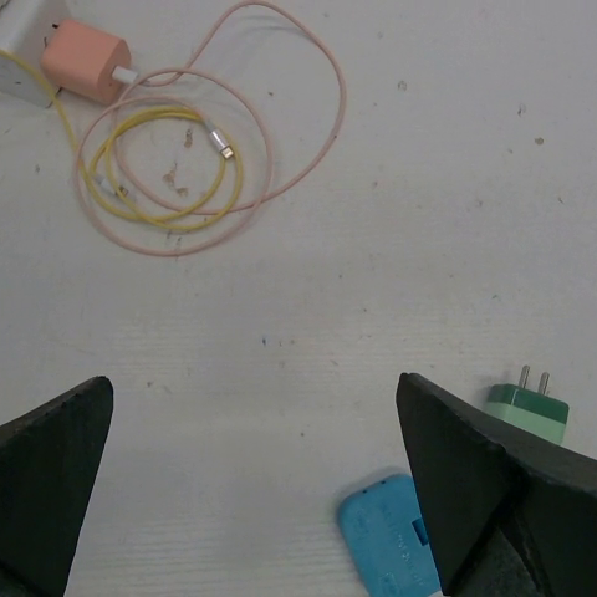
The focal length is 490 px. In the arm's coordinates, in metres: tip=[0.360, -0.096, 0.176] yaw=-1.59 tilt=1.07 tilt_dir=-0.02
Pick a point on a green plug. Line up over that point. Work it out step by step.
Green plug: pixel (536, 413)
Going straight down, the gripper lands at: (265, 399)
Offset right in the picture ≈ 0.160 m
Offset up in the picture ≈ -0.009 m
Picture right, in the arm's axes = (cos(yaw), sin(yaw)) = (cos(-1.59), sin(-1.59)) = (-0.019, -1.000)
Picture up, in the arm's axes = (-sin(yaw), cos(yaw)) = (1.000, -0.019)
Move = offset right * picture right + offset up * picture up = 0.160 * (-0.019, -1.000) + (-0.009) * (1.000, -0.019) = (-0.012, -0.160) m
New position = tip + move = (0.360, -0.096) + (-0.012, -0.160) = (0.348, -0.256) m
Length of the move = sqrt((-0.012)^2 + (-0.160)^2) = 0.160 m
Lined up already (within 0.02 m)? 0.160 >= 0.02, so no
